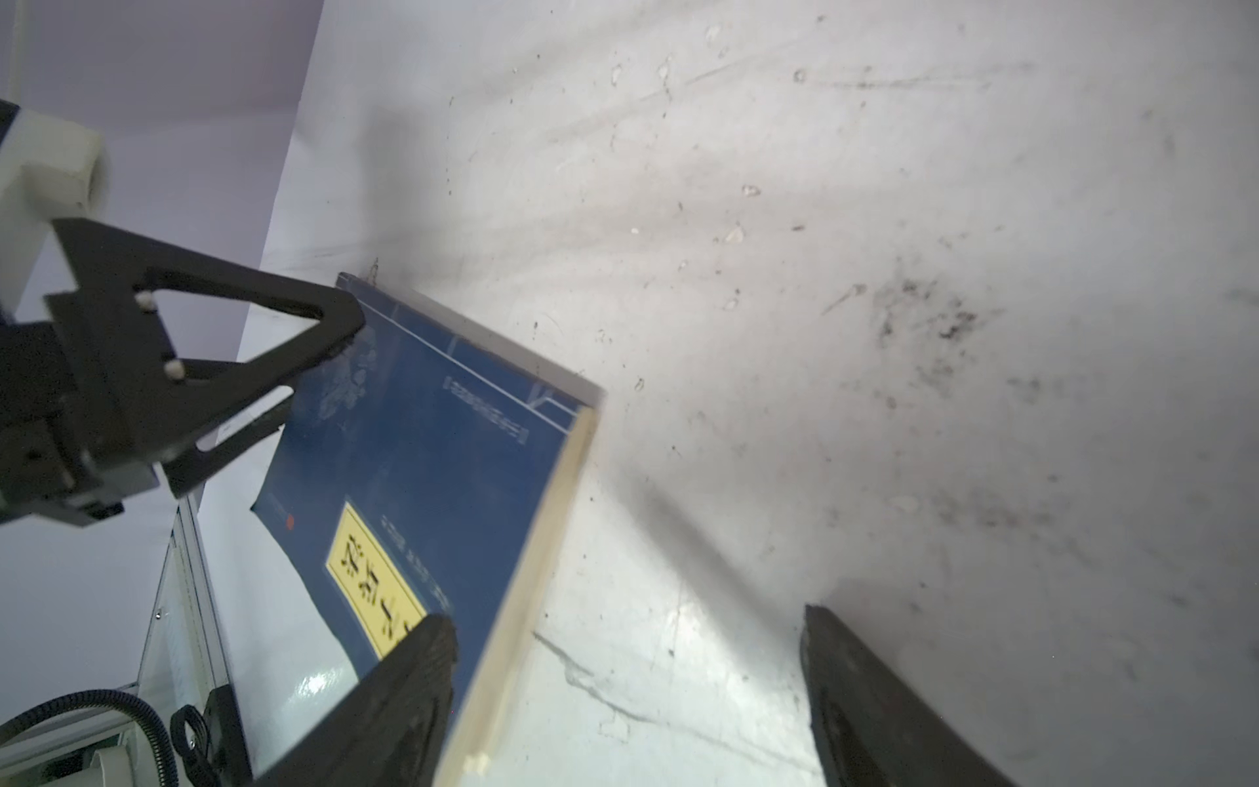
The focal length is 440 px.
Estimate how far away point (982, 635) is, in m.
0.08
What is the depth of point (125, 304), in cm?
12.7
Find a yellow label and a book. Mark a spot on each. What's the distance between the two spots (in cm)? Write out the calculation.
Yellow label: pixel (387, 608), depth ≈ 16.6 cm
Book: pixel (413, 504), depth ≈ 16.4 cm
Offset across the image ≈ 3.9 cm
Depth offset = 16.6 − 16.4 = 0.2 cm
Total distance = √(offset across the image² + depth offset²) = √(3.9² + 0.2²) = 3.9 cm
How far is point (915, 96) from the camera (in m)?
0.09
